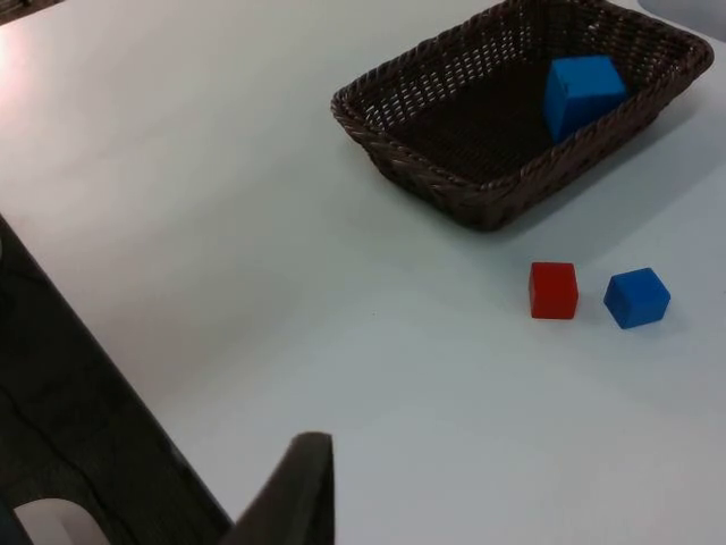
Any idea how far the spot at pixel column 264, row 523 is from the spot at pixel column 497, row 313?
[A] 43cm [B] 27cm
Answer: A
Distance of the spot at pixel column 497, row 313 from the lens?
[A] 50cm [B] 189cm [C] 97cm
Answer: A
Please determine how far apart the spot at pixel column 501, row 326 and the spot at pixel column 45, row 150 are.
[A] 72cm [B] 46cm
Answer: B
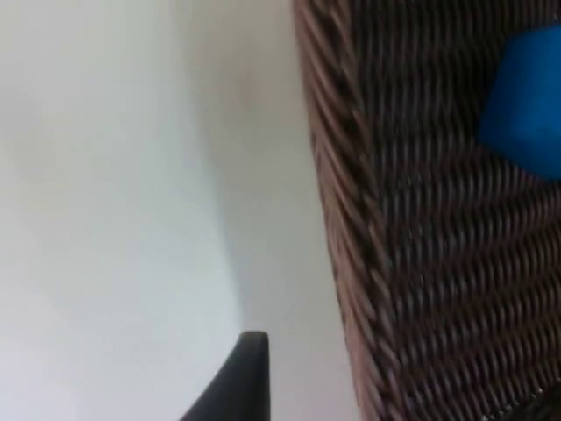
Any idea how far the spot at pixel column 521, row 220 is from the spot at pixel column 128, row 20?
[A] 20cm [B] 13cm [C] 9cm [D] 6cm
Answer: A
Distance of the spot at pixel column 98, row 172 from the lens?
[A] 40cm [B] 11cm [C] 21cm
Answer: C
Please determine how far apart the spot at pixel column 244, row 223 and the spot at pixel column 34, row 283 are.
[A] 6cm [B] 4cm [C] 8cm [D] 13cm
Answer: C
